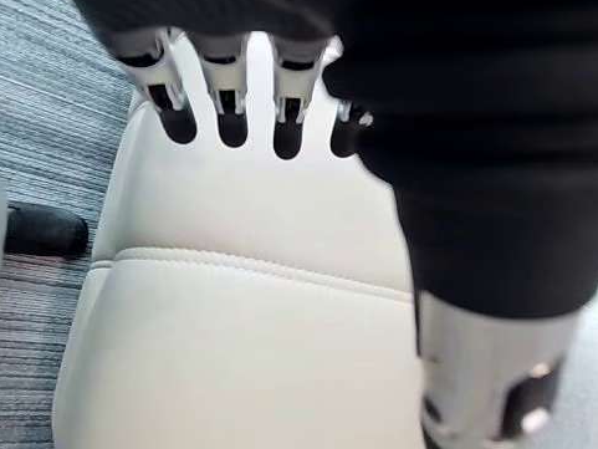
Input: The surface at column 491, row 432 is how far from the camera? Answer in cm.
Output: Somewhere near 6.5cm.
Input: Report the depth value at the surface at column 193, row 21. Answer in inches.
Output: The camera is 2.8in from the surface at column 193, row 21.
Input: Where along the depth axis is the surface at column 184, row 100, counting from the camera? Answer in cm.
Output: It's 14.2cm away.
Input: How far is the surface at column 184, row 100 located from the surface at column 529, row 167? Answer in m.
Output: I'd say 0.125m.
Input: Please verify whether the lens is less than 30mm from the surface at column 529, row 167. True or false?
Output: False
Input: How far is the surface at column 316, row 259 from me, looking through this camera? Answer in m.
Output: That's 0.258m.
